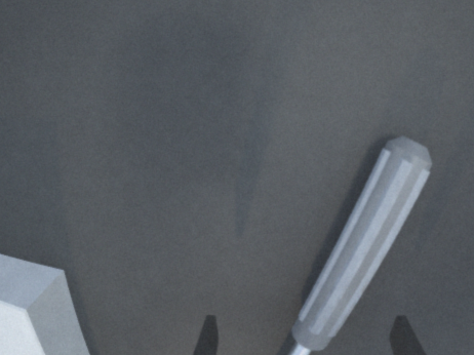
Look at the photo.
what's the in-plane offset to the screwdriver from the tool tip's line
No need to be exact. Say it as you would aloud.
right: one centimetre and up: two centimetres
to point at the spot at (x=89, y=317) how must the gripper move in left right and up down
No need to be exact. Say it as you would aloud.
left: eight centimetres and down: two centimetres
